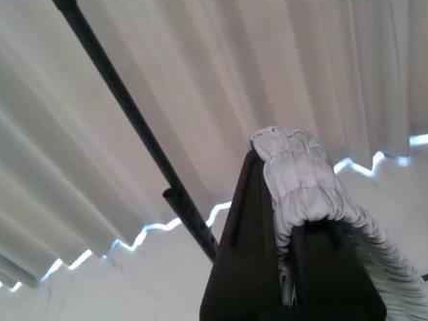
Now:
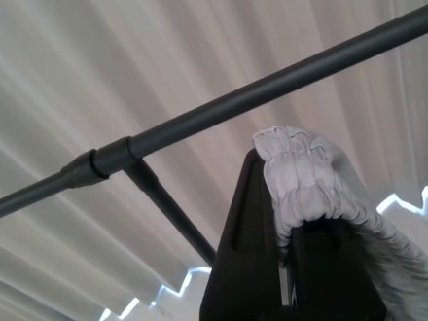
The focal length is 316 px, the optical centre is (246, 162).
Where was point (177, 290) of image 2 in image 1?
[130, 244]
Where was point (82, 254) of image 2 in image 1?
[33, 193]
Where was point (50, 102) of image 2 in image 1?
[6, 16]
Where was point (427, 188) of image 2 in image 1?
[379, 153]
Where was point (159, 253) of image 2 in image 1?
[114, 202]
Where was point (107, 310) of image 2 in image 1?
[59, 260]
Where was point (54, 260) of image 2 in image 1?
[4, 197]
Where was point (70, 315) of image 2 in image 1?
[17, 262]
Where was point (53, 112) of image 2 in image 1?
[10, 28]
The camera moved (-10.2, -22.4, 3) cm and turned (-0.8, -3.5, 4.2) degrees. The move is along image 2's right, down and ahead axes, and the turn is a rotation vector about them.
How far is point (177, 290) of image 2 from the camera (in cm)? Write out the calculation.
In image 1: (130, 244)
Lens distortion: small
Without the rotation = (130, 244) rotated by (0.8, 3.5, -4.2) degrees = (158, 245)
Shift in y = 245 - 290 = -45 px
Pixels from centre = 245 - 162 = 83 px
Depth = (focal length * move down - pixels from centre * move ahead) / shift = (316 * (-22.4) - 83 * 3) / (-45) = (-7078.4 - 249) / (-45) = -7327.4 / (-45) = 162.8 cm
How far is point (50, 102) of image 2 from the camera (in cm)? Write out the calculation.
In image 1: (6, 16)
Lens distortion: too large to triangulate
Estimated depth: about 95.7 cm
